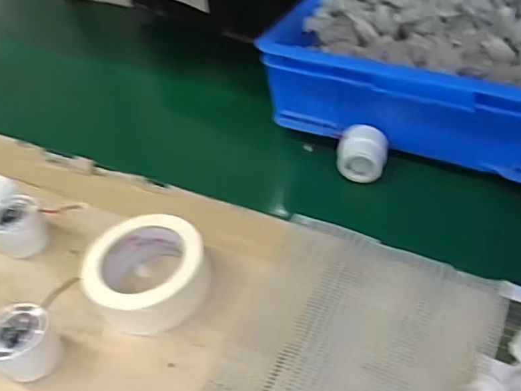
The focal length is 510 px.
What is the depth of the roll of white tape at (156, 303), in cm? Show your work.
Endpoints: (79, 274), (211, 274)
Physical size ≈ 12.8 cm
Size in the image = 211 - 79 = 132 px
Depth = focal length × physical size / size in the image = 510 × 12.8 / 132 = 49.5 cm
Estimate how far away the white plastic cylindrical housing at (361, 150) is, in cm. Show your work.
Endpoints: (361, 124), (361, 183)
Physical size ≈ 7.1 cm
Size in the image = 183 - 124 = 59 px
Depth = focal length × physical size / size in the image = 510 × 7.1 / 59 = 61.4 cm
